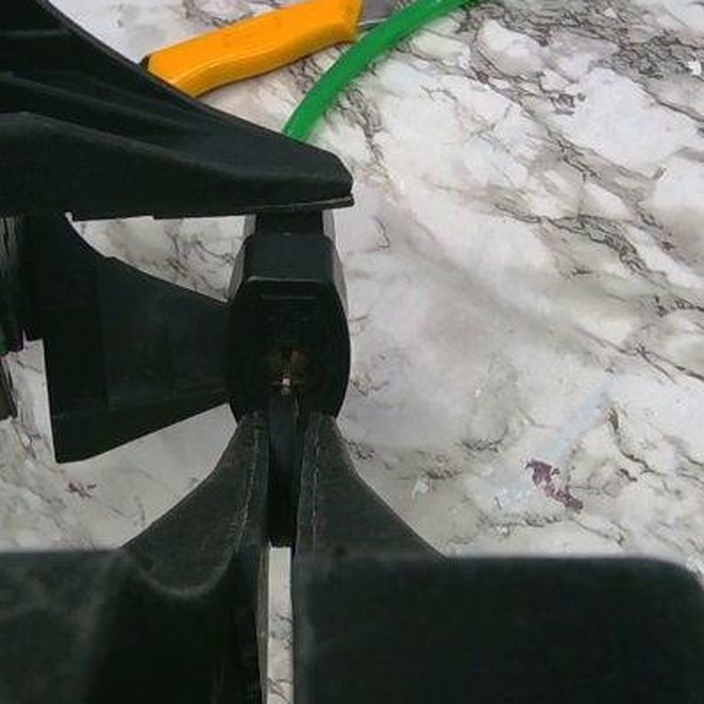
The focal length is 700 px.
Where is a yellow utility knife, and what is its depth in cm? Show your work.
Pixel: (252, 46)
Endpoints: (263, 14), (280, 66)
Size in pixels = sqrt((280 - 263)^2 + (66 - 14)^2) = 55 px
True size ≈ 2.8 cm
Distance = focal length * true size / size in pixels = 700 * 2.8 / 55 = 35.6 cm
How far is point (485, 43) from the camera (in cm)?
33.9
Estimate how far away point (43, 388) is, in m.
0.335
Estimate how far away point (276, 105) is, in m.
0.357
